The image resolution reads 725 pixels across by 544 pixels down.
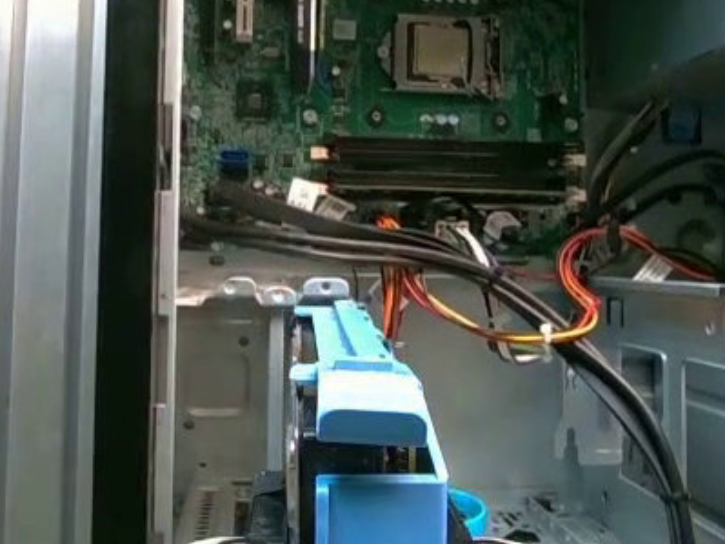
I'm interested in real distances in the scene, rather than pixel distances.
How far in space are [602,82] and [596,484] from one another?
233 mm

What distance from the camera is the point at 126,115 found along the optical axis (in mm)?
247

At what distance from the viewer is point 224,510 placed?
0.376 m

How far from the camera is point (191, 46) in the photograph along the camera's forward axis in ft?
1.311

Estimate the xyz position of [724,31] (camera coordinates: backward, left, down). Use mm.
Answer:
(-316, -158, -105)

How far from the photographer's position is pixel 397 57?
0.413 m

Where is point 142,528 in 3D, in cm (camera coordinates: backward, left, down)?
(-24.9, 7.6, 8.8)

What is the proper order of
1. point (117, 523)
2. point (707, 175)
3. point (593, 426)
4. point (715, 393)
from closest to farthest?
point (117, 523) → point (715, 393) → point (593, 426) → point (707, 175)

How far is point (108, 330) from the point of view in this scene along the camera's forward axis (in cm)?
24.6

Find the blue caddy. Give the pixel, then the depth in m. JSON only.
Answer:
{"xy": [366, 470], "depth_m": 0.122}

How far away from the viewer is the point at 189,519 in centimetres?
36.0

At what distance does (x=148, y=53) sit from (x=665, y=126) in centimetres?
33.6

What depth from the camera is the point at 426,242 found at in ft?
1.186

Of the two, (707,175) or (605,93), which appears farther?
(707,175)

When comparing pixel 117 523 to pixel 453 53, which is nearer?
pixel 117 523

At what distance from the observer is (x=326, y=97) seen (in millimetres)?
413

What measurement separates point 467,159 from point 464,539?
317 mm

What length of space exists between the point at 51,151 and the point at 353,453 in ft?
1.161

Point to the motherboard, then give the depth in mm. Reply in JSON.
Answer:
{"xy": [438, 44], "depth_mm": 417}
